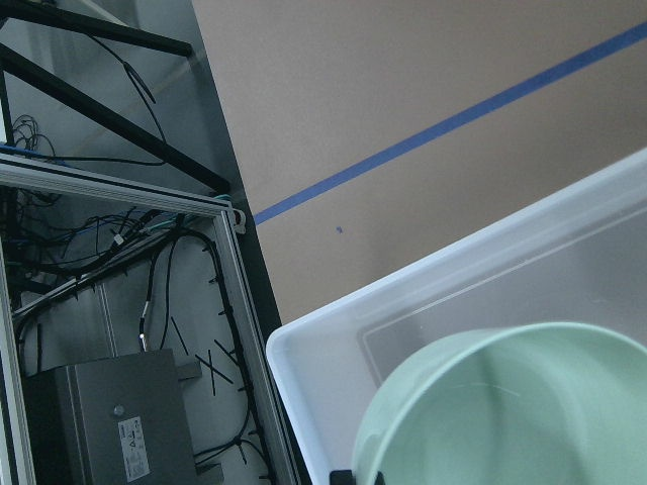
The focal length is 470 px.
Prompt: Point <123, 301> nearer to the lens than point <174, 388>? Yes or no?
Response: No

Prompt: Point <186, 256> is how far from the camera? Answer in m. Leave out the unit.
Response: 1.43

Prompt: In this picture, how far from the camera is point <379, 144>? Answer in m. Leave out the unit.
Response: 0.37

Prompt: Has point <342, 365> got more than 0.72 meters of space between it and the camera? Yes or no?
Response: No

